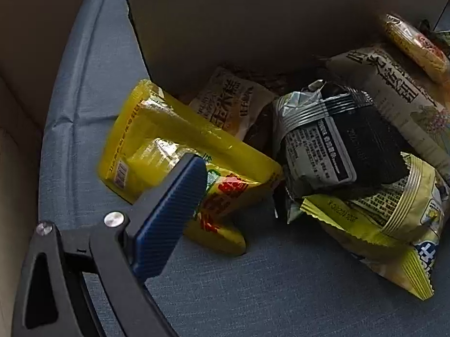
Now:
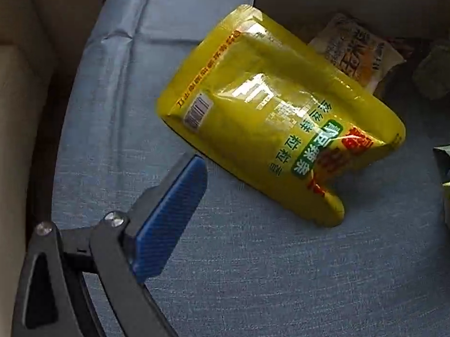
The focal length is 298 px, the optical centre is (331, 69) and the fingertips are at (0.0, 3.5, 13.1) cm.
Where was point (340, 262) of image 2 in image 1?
[246, 286]
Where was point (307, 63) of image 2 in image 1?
[187, 123]
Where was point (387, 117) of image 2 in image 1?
[258, 160]
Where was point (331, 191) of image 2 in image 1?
[228, 226]
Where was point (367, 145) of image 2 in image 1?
[243, 188]
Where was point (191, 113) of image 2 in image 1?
[118, 176]
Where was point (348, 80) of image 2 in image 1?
[220, 131]
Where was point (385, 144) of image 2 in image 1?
[261, 183]
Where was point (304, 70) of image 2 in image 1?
[185, 130]
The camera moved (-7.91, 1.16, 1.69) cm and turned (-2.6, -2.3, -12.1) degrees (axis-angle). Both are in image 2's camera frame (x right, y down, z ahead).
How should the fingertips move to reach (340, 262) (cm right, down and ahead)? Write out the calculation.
Same point in image 1: (246, 286)
Lens distortion: too large to triangulate
Depth ≈ 13.7 cm
Right of the camera ≈ 0.5 cm
Down from the camera ≈ 10.5 cm
From the fingertips = (right, down, depth) - fingertips = (0.5, 10.5, 13.7) - (0.0, 3.5, 13.1) = (0.5, 7.0, 0.6) cm
Would the fingertips close on that exact spot? no
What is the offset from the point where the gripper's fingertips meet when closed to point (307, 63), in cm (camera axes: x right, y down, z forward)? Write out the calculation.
Same point in image 1: (187, 123)
Lens distortion: too large to triangulate
Depth ≈ 16.2 cm
Right of the camera = (x - centre x) * depth / focal length = (307 - 331) * 16.2 / 298 = -1.3 cm
Down from the camera = (y - centre y) * depth / focal length = (63 - 69) * 16.2 / 298 = -0.3 cm
From the fingertips = (right, down, depth) - fingertips = (-1.3, -0.3, 16.2) - (0.0, 3.5, 13.1) = (-1.3, -3.8, 3.1) cm
Would the fingertips close on that exact spot? no
